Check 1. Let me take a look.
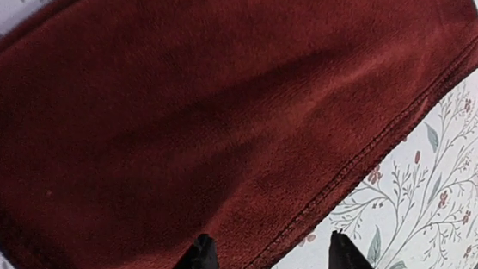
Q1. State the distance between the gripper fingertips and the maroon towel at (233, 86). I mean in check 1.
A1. About 2.5 inches

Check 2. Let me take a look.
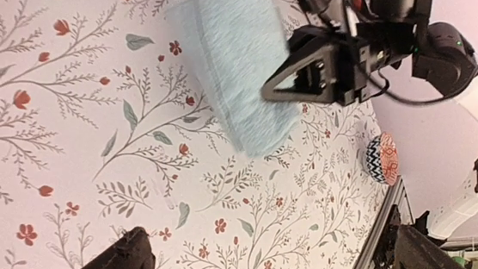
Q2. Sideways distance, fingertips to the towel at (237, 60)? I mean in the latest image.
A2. Left by 1.2 inches

